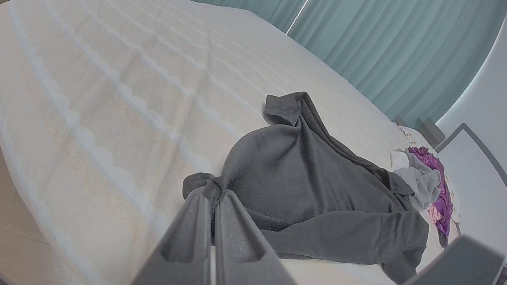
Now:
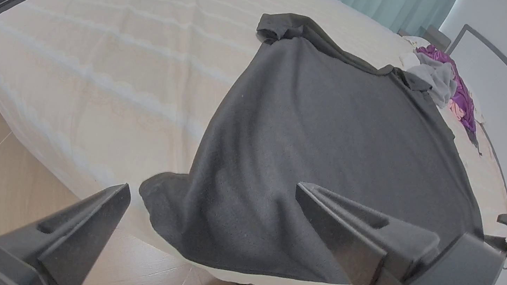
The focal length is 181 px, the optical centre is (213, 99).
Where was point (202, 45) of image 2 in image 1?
[197, 123]
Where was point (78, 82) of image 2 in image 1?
[60, 131]
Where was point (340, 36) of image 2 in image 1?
[339, 127]
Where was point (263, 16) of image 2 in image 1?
[269, 97]
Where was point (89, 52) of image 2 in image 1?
[81, 95]
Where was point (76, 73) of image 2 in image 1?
[61, 119]
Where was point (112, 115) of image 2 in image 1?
[84, 186]
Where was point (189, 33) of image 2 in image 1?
[189, 104]
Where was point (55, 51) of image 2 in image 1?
[49, 78]
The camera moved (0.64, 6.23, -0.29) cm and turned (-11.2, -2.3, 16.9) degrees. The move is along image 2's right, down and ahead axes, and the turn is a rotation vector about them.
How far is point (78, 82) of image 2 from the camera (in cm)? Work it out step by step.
Match in image 1: (60, 131)
Lens distortion: too large to triangulate
Estimated depth: about 16.2 cm
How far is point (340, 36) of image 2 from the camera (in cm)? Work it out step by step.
Match in image 1: (339, 127)
Lens distortion: too large to triangulate
Estimated depth: about 40.6 cm
